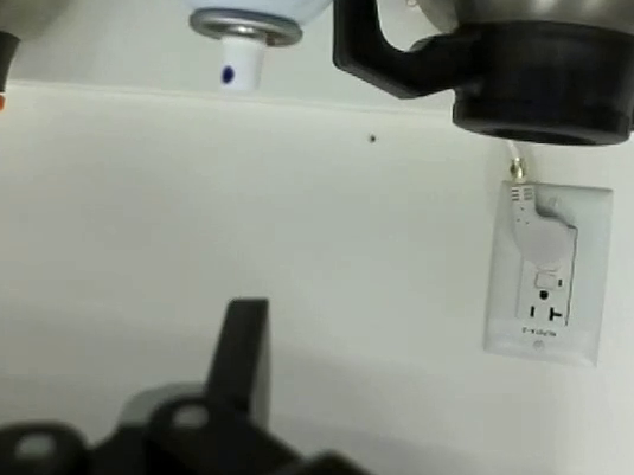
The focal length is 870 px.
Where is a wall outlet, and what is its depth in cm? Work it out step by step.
Location: (545, 310)
Edge pixels: (540, 358), (556, 187)
Size in pixels = √((556 − 540)² + (358 − 187)²) = 172 px
Actual size ≈ 11.3 cm
Depth = focal length × actual size ÷ size in pixels = 870 × 11.3 ÷ 172 = 57.2 cm
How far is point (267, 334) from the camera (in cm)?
14.6
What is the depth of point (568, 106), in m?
0.410
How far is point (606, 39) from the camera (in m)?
0.404
